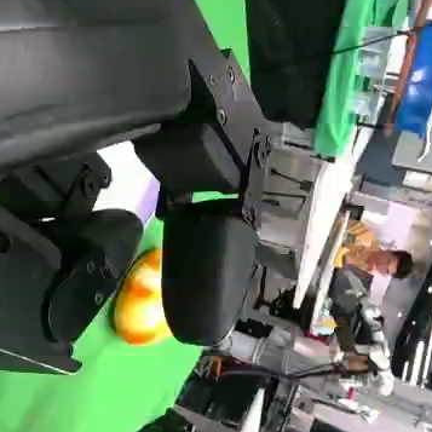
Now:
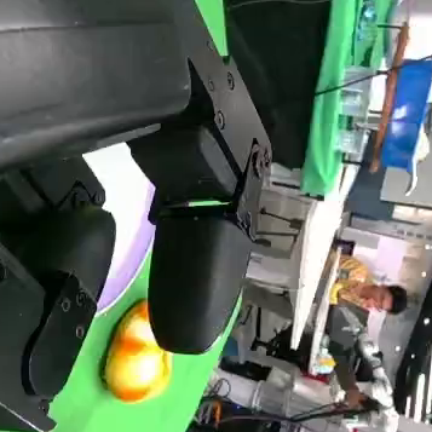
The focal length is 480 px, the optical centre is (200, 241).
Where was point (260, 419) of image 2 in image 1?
[260, 374]
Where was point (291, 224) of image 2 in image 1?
[300, 185]
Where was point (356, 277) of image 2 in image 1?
[362, 242]
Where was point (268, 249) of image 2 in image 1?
[275, 209]
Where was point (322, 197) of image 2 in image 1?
[333, 159]
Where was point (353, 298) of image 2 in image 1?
[359, 262]
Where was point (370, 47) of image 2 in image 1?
[393, 5]
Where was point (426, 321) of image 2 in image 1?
[430, 289]
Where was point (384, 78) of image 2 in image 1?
[404, 39]
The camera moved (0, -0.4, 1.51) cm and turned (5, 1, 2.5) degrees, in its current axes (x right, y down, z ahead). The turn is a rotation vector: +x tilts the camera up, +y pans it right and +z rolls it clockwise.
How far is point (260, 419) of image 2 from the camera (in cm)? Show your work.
In image 1: (260, 374)
Lens distortion: small
With the camera's turn undone = (260, 374) rotated by (-5, -1, -2.5) degrees = (260, 417)
Shift in y = 417 - 419 = -2 px, too small to triangulate
Estimated depth ≈ 275.8 cm
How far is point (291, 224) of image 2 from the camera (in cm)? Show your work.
In image 1: (300, 185)
Lens distortion: small
With the camera's turn undone = (300, 185) rotated by (-5, -1, -2.5) degrees = (289, 223)
Shift in x = 289 - 291 = -2 px, too small to triangulate
Estimated depth ≈ 337.8 cm
